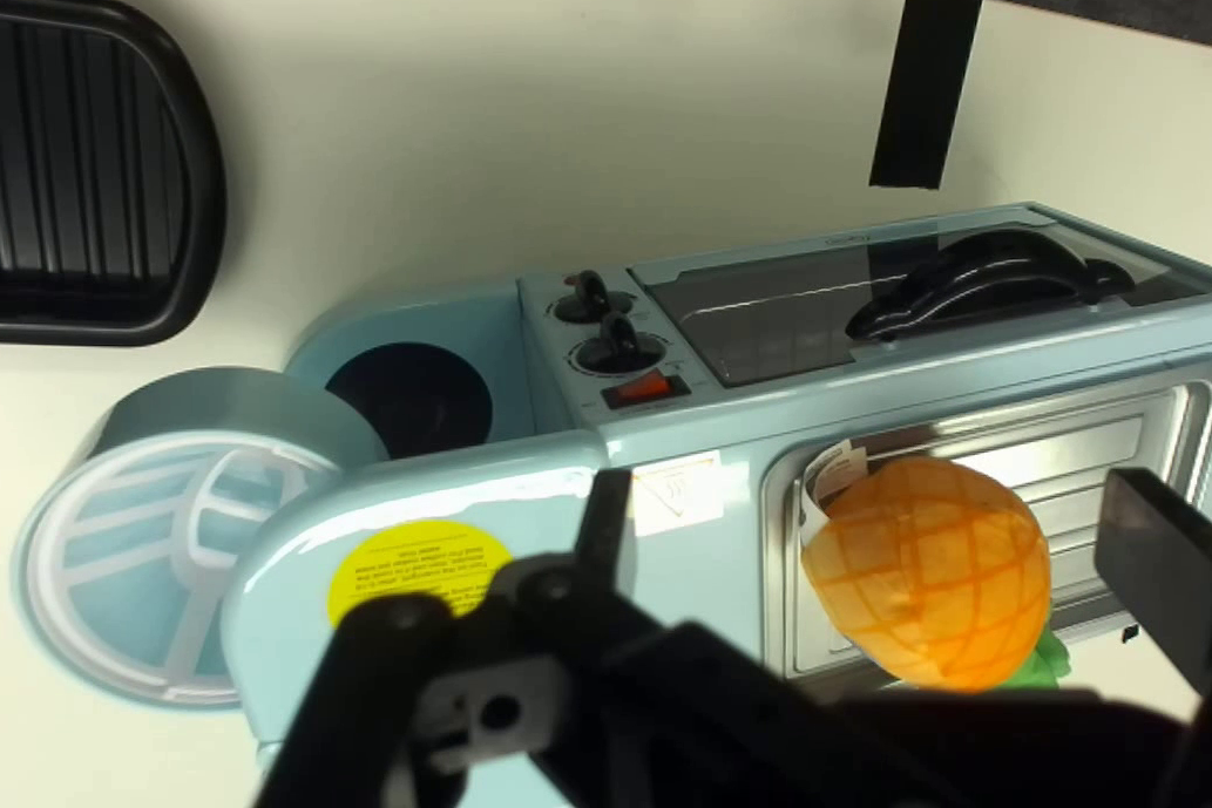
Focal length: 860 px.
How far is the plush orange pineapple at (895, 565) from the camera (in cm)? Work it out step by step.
Physical size ≈ 9.4 cm
Endpoints: (799, 551), (1051, 590)
Size in the image = √((1051 - 799)² + (590 - 551)²) = 255 px
Depth = focal length × physical size / size in the image = 860 × 9.4 / 255 = 31.7 cm
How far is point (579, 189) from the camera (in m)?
0.472
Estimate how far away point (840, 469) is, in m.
0.334
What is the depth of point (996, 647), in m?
0.309
